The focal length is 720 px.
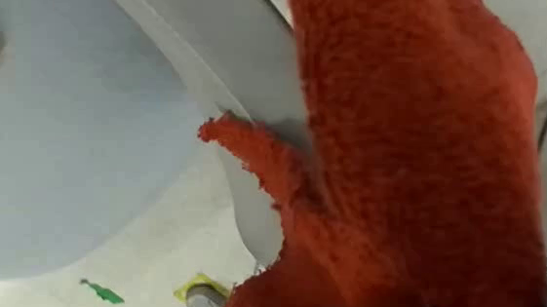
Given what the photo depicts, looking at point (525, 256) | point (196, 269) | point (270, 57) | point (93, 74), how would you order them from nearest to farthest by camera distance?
point (525, 256), point (270, 57), point (93, 74), point (196, 269)

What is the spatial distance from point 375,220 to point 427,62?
0.035 meters

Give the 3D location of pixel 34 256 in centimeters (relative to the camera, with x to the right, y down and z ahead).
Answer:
(-26.6, 11.8, 83.5)

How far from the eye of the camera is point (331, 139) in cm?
15.7

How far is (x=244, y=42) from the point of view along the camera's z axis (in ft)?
0.855

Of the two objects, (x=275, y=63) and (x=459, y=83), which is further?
(x=275, y=63)

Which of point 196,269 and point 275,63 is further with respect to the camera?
point 196,269

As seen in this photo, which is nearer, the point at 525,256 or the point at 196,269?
the point at 525,256

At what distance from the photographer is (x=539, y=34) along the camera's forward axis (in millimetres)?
1186

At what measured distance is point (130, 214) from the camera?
81.9 cm

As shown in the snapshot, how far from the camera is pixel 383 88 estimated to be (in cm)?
15.3

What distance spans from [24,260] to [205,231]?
575 millimetres

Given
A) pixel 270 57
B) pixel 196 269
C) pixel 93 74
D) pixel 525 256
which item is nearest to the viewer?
pixel 525 256

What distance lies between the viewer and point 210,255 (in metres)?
1.425

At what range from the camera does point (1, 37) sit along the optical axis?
2.370ft

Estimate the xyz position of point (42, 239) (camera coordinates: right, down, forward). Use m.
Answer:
(-0.254, 0.097, 0.824)

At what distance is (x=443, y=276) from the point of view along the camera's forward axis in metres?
0.143

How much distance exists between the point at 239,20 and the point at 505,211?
137 mm

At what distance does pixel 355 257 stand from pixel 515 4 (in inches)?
43.60

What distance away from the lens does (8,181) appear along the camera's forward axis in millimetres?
790

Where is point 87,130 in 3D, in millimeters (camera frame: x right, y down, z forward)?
(-189, -22, 769)

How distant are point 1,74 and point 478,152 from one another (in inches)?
26.31

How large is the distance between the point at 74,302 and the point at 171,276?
20.2cm
